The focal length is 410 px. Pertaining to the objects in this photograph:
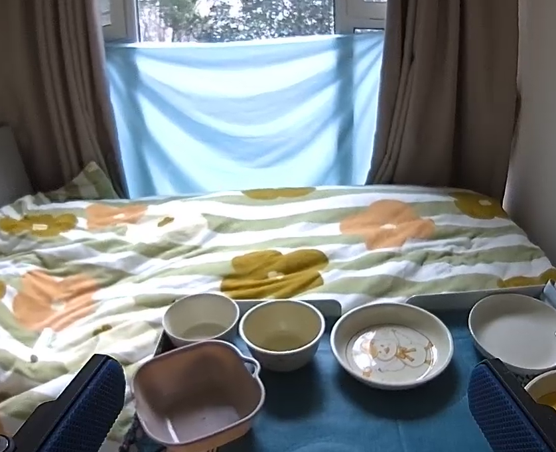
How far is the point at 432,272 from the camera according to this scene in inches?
41.14

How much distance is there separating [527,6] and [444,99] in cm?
52.0

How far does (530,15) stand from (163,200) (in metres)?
1.548

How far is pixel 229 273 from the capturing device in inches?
42.45

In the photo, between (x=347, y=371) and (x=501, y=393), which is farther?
(x=347, y=371)

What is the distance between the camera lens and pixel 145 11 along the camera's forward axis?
1523 millimetres

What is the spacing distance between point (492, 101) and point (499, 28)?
296 mm

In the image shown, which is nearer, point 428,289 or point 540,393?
point 540,393

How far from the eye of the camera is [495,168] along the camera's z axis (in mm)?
1476

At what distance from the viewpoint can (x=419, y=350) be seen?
0.550 m

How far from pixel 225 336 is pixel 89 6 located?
1.493 m

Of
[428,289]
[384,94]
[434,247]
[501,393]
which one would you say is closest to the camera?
[501,393]

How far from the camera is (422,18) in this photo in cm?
128.7

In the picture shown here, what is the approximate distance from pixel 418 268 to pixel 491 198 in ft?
1.939

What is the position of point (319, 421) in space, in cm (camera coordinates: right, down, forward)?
(5.0, 24.2, 46.4)

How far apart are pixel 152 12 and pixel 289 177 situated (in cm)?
95.8

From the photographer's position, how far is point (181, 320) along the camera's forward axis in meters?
0.604

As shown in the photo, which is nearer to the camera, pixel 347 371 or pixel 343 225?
pixel 347 371

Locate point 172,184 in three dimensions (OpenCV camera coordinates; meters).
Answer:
(-0.482, -0.194, 1.823)

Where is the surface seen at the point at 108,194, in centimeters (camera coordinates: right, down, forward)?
(-76.1, -14.5, 172.0)

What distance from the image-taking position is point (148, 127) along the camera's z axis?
171.8cm

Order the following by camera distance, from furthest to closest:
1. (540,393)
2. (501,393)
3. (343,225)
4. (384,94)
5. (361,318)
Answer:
(384,94) → (343,225) → (361,318) → (540,393) → (501,393)

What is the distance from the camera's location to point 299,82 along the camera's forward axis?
63.81 inches
